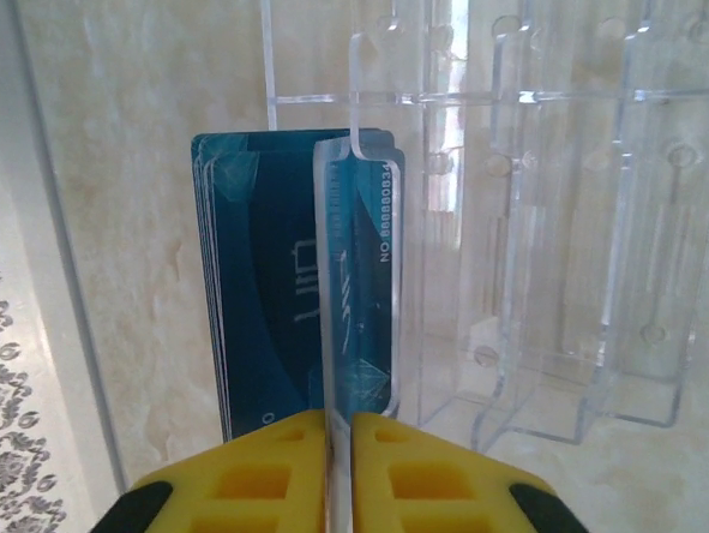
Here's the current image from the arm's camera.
Not the pixel distance, the real one: how far is the point at (673, 114) from the thin blue plastic credit card at (334, 283)? Report lengths in inches. Roughly is fine.

5 inches

What's the camera depth reading for the thin blue plastic credit card at (334, 283)? Report lengths in inches. Roughly is fine.

4 inches

How far off is the point at (260, 226) from whoever took this picture? Report lengths in inches. Roughly is fine.

4 inches

how far is the point at (604, 492) from the point at (260, 226) in real life
Report lengths in inches. Roughly is fine.

7 inches

